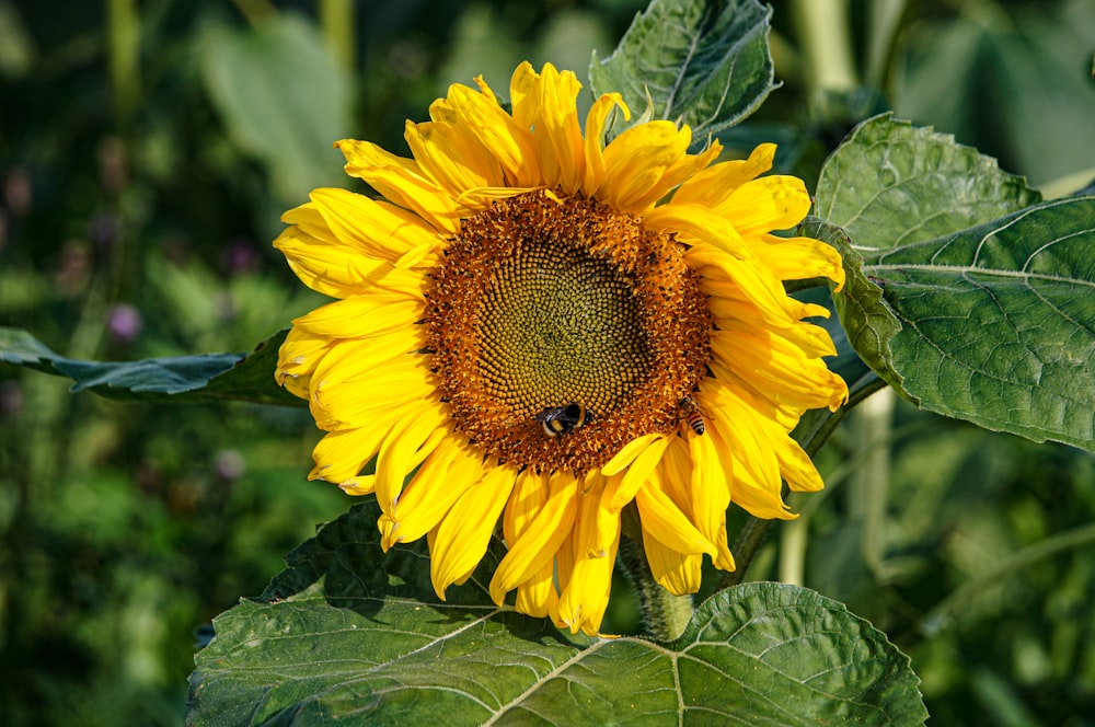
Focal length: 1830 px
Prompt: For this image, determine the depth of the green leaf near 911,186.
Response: approximately 575 millimeters

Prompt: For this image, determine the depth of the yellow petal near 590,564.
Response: approximately 543 millimeters

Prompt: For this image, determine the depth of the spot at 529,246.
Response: approximately 587 millimeters

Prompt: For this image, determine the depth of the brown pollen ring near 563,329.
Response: approximately 586 millimeters

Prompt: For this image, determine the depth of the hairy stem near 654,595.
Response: approximately 561 millimeters

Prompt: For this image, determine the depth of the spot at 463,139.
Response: approximately 549 millimeters

